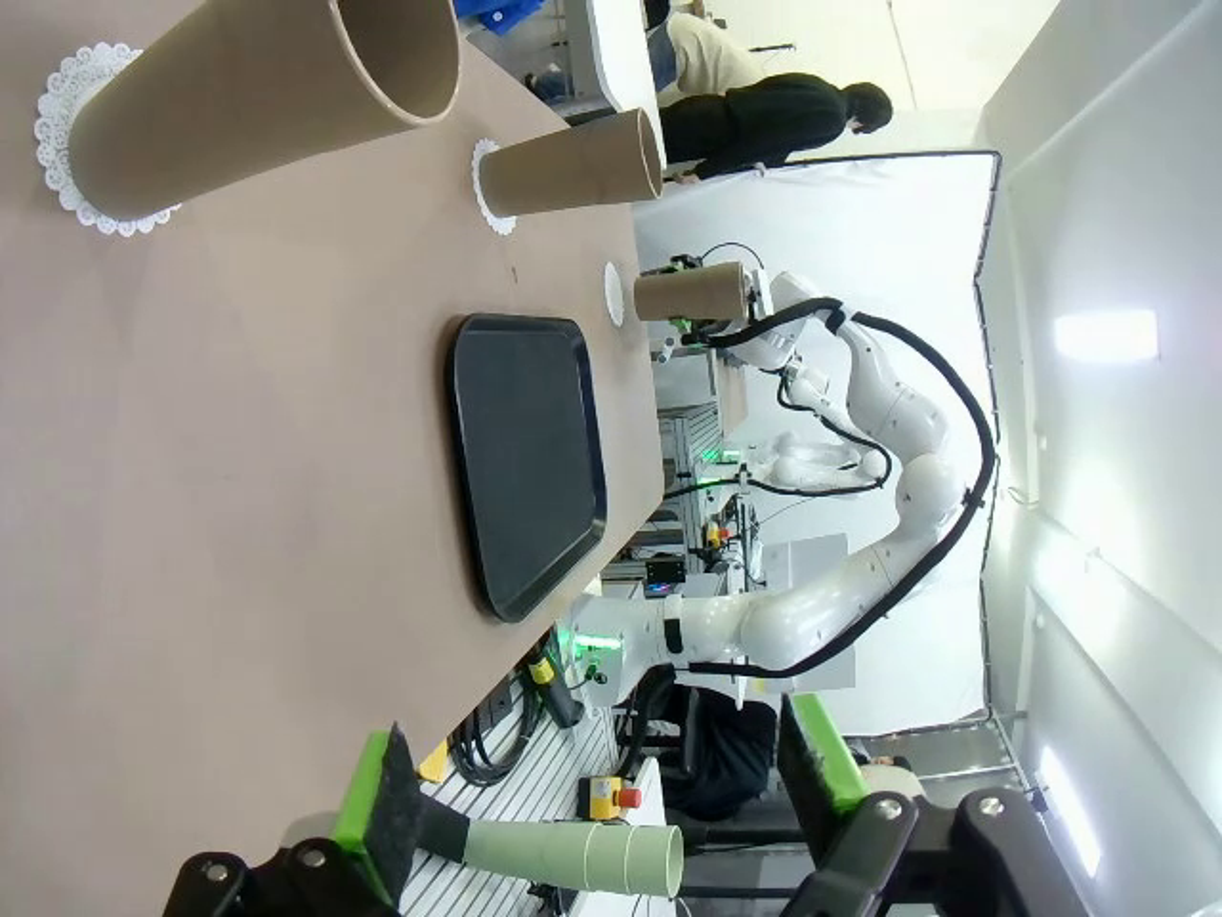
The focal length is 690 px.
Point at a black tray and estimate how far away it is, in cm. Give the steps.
Pixel: (524, 415)
Opposite edges: (510, 316), (546, 593)
Apparent span = √((546 − 510)² + (593 − 316)²) = 279 px
True span ≈ 26.1 cm
Depth = focal length × true span / apparent span = 690 × 26.1 / 279 = 64.5 cm
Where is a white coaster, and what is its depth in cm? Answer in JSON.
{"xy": [90, 67], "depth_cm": 20.4}
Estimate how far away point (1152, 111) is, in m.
1.72
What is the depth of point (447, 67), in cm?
22.1
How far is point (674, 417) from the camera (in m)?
2.79
